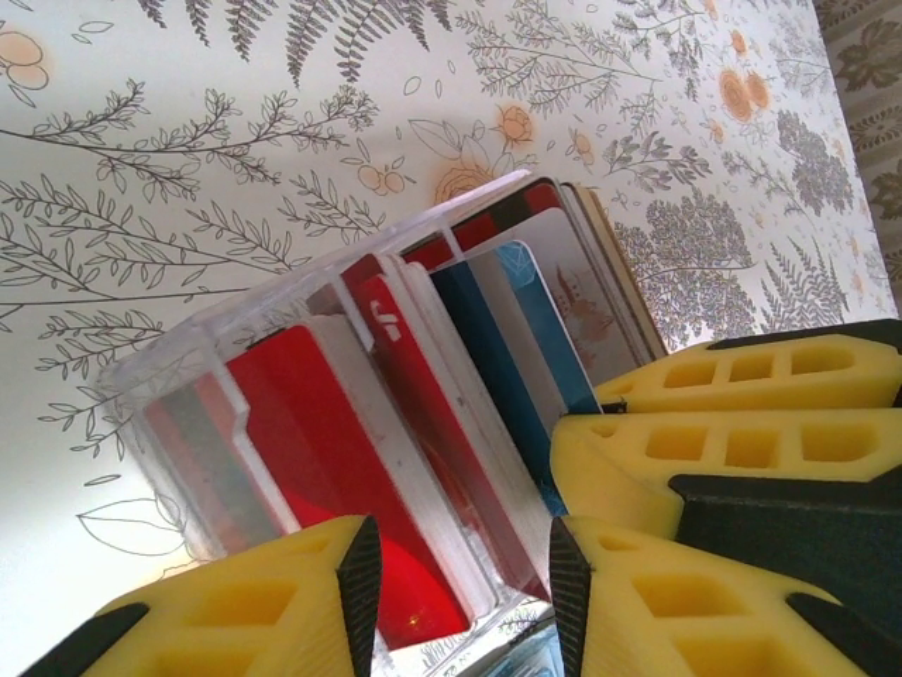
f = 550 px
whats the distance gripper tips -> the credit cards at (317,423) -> about 1.7 inches
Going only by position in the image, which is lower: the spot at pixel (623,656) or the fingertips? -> the spot at pixel (623,656)
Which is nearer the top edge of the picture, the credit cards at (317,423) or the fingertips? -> the credit cards at (317,423)
